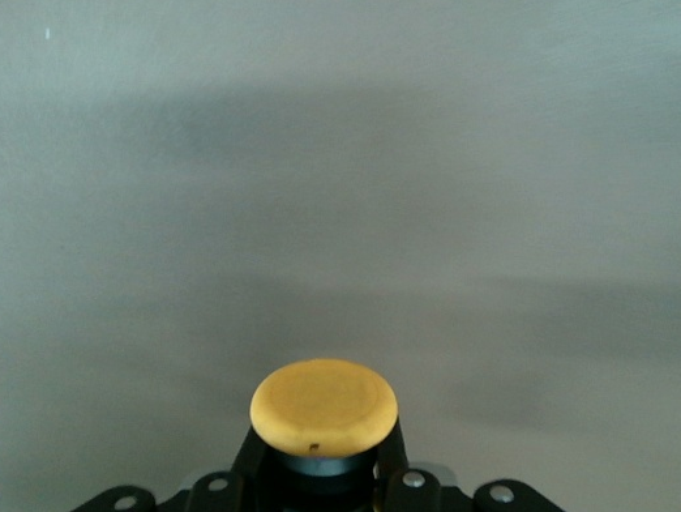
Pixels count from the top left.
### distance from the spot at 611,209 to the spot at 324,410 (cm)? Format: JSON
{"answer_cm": 16}

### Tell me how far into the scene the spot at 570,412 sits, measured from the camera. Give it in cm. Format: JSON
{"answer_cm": 24}

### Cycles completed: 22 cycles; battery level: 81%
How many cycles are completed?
22 cycles

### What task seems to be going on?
No clear task visible

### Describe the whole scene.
A plain, brushed grey surface with soft, darker shadows or reflections fills most of the view. At the bottom centre is a smooth, rounded yellow disc-like piece above a dark base, with black linkages and silver fasteners on either side.

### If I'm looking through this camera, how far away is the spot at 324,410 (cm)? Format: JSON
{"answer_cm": 13}

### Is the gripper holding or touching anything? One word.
Unclear

